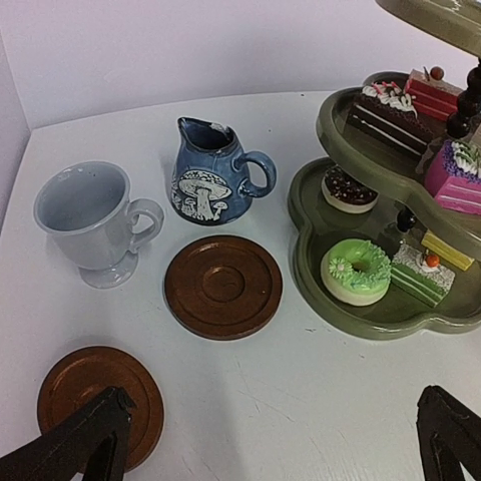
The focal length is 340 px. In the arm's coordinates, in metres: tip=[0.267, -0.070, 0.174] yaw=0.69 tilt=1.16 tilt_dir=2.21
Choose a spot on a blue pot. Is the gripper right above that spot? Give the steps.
Blue pot: pixel (205, 178)
Spot straight below the gripper: (248, 453)
Error right in the image: about -0.055 m
Error up in the image: about 0.237 m
Image right, in the arm's axes = (cos(yaw), sin(yaw)) = (cos(0.69), sin(0.69)) = (0.771, 0.637)
Image up, in the arm's axes = (-sin(yaw), cos(yaw)) = (-0.637, 0.771)
Move = error right * image right + error up * image up = -0.055 * (0.771, 0.637) + 0.237 * (-0.637, 0.771) = (-0.193, 0.148) m
Target = tip + move = (0.267, -0.070) + (-0.193, 0.148) = (0.074, 0.078) m
Length of the move = sqrt((-0.193)^2 + 0.148^2) = 0.243 m
Lined up (within 0.02 m)? 0.243 >= 0.02, so no
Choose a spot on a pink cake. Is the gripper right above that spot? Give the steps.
Pink cake: pixel (460, 187)
Spot straight below the gripper: (248, 453)
Error right in the image: about 0.135 m
Error up in the image: about 0.144 m
Image right, in the arm's axes = (cos(yaw), sin(yaw)) = (cos(0.69), sin(0.69)) = (0.771, 0.637)
Image up, in the arm's axes = (-sin(yaw), cos(yaw)) = (-0.637, 0.771)
Move = error right * image right + error up * image up = 0.135 * (0.771, 0.637) + 0.144 * (-0.637, 0.771) = (0.012, 0.197) m
Target = tip + move = (0.267, -0.070) + (0.012, 0.197) = (0.279, 0.127) m
Length of the move = sqrt(0.012^2 + 0.197^2) = 0.197 m
Lined up (within 0.02 m)? 0.197 >= 0.02, so no
